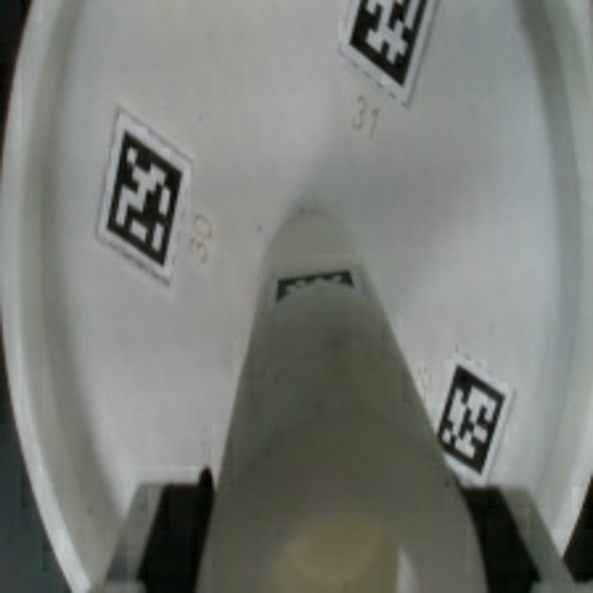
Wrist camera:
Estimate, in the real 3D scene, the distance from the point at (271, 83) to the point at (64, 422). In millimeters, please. Around 98mm, point to point.
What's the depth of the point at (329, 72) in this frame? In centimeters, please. Maybe 13.9cm.
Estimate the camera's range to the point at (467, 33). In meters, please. Looks like 0.138m.
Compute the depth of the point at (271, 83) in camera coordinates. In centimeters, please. The camera is 13.9cm from the point at (271, 83).
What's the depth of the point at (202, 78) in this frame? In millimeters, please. It's about 138mm away.
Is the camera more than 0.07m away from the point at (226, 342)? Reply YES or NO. YES
